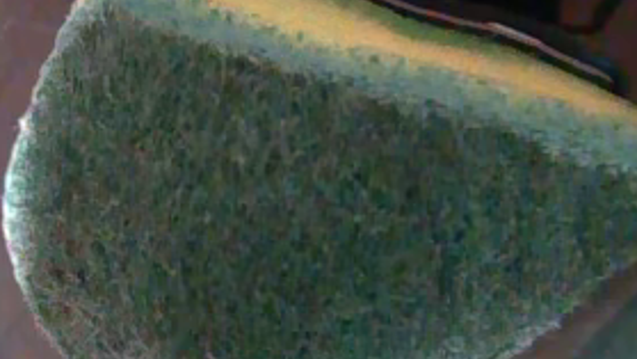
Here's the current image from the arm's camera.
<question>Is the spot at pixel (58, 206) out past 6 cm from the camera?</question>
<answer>Yes.</answer>
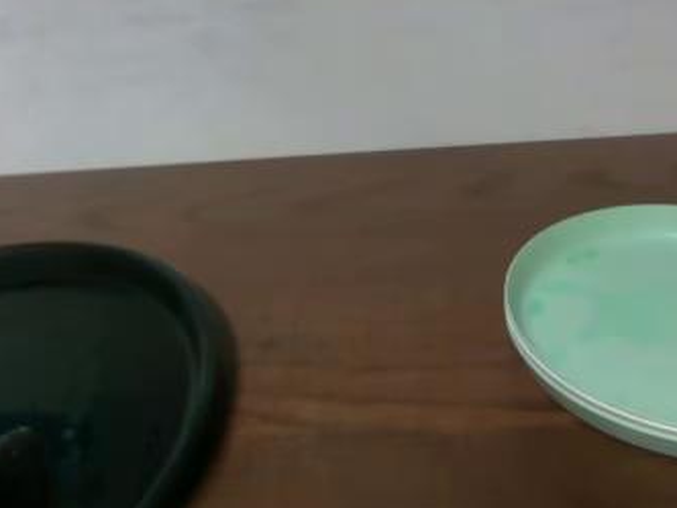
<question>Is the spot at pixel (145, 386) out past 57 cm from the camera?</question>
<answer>No.</answer>
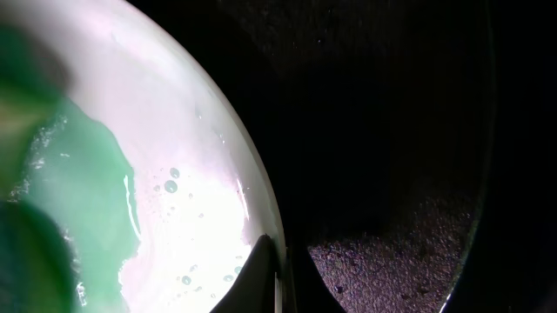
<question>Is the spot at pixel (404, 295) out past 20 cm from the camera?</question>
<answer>No.</answer>
